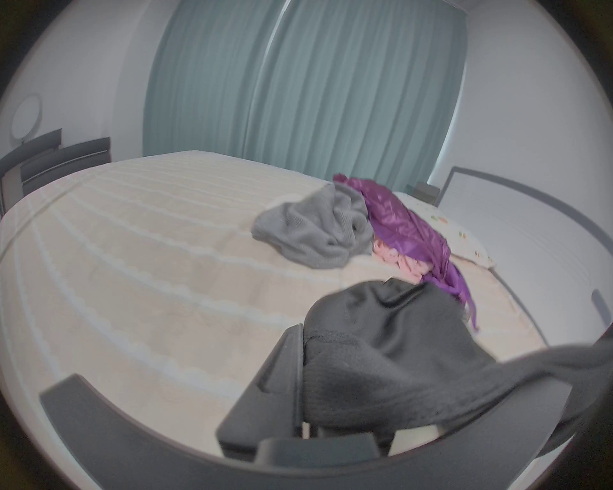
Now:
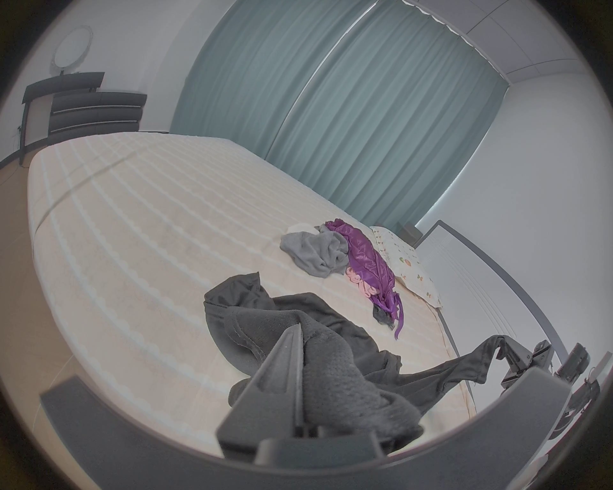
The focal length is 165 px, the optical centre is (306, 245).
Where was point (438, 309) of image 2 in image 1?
[491, 269]
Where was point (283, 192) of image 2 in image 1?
[263, 177]
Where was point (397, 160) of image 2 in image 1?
[386, 116]
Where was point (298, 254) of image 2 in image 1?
[282, 236]
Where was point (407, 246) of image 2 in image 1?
[429, 205]
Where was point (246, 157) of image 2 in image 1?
[216, 158]
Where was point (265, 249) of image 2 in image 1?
[224, 244]
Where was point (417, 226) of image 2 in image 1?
[429, 182]
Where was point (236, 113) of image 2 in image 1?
[200, 124]
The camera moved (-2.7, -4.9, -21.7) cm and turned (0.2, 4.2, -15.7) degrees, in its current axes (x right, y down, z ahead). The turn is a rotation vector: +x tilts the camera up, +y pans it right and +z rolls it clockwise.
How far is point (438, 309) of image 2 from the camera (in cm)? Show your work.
Match in image 1: (491, 269)
Lens distortion: too large to triangulate
Depth by eye ~ 77.5 cm
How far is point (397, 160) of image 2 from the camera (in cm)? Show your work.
Match in image 1: (386, 116)
Lens distortion: too large to triangulate
Depth by eye ~ 131.9 cm
